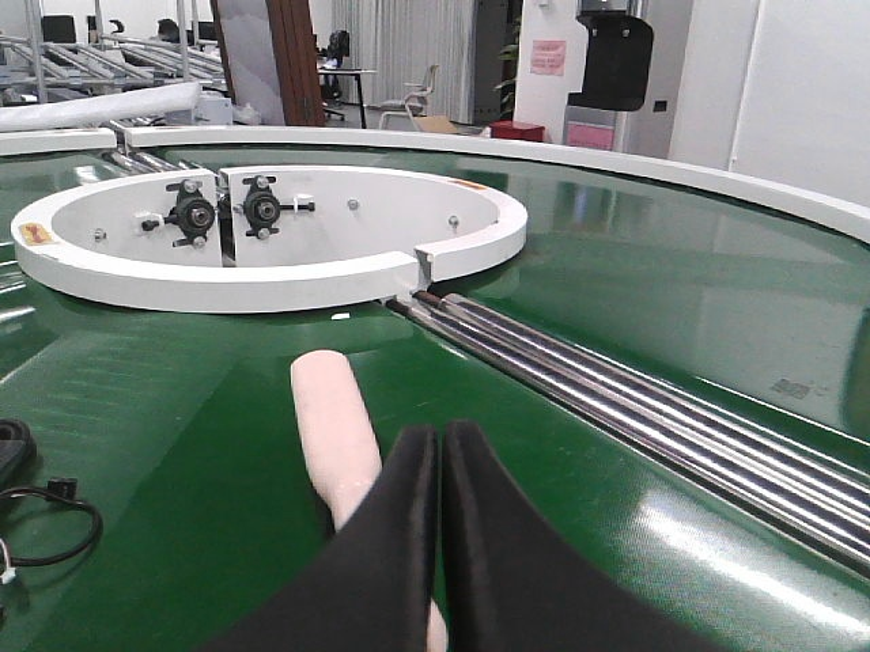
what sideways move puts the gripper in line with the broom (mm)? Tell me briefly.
For the broom: 53 mm to the left.
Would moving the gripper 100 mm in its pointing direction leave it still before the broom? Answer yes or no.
yes
